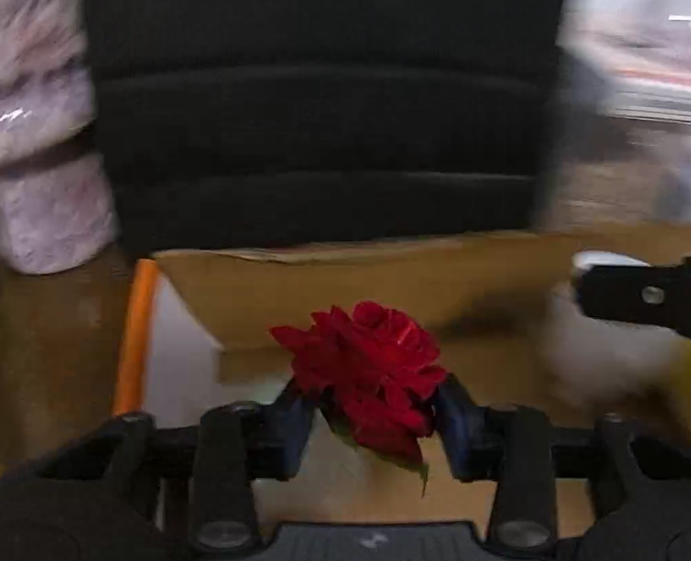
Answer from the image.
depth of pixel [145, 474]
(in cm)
Its depth is about 8.3 centimetres.

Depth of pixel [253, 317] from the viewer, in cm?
24.9 centimetres or so.

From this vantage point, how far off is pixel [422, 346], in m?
It's roughly 0.137 metres from the lens.

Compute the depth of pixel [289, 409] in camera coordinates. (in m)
About 0.115 metres from the camera.

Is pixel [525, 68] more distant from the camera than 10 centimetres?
Yep.

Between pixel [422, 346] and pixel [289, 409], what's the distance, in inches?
Roughly 1.7 inches.

